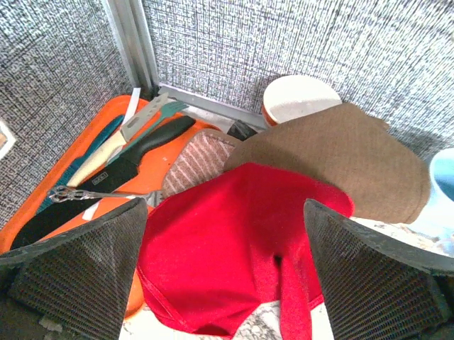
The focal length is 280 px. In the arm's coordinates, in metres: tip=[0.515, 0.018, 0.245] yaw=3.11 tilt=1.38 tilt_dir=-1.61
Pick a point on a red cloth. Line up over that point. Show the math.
Red cloth: at (225, 251)
Where the gripper would land: (213, 269)
Offset right in the image ≈ 0.013 m
Offset up in the image ≈ 0.017 m
Image right, in the arm's axes = (cos(yaw), sin(yaw)) = (cos(3.11), sin(3.11)) = (-1.000, 0.032)
Image up, in the arm's axes = (-sin(yaw), cos(yaw)) = (-0.032, -1.000)
Move = offset right × image right + offset up × image up = 0.013 × (-1.000, 0.032) + 0.017 × (-0.032, -1.000) = (-0.014, -0.017) m
Target = tip + move = (0.515, 0.018) + (-0.014, -0.017) = (0.501, 0.001) m
Distance to move = √((-0.014)² + (-0.017)²) = 0.022 m
Lined up before the move (within 0.02 m)? 0.022 ≥ 0.02, so no
